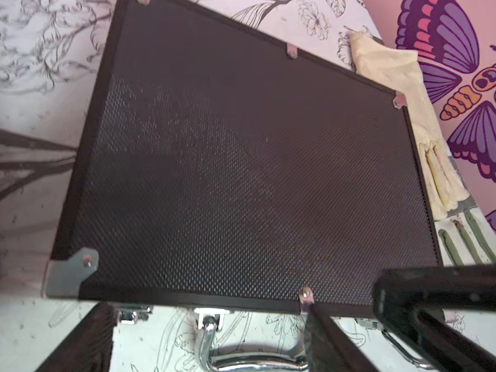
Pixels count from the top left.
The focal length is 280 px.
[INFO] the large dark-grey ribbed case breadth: 19 centimetres
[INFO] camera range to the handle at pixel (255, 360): 21 centimetres
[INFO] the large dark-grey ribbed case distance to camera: 19 centimetres
